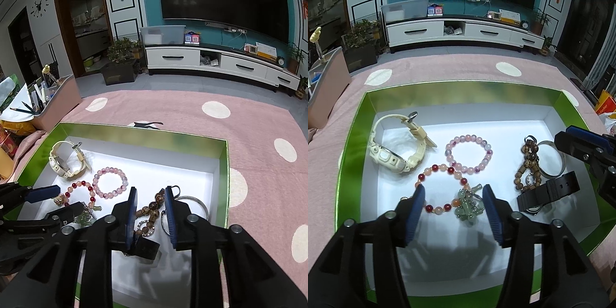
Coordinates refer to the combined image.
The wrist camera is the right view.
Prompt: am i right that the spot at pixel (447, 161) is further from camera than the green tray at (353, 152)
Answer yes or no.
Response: yes

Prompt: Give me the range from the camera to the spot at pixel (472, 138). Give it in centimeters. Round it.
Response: 19 centimeters

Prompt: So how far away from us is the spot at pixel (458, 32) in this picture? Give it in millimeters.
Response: 1216 millimeters

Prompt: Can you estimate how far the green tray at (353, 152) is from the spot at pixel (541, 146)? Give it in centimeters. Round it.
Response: 24 centimeters

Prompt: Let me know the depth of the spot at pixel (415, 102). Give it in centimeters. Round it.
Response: 16 centimeters

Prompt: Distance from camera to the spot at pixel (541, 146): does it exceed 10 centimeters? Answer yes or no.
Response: yes

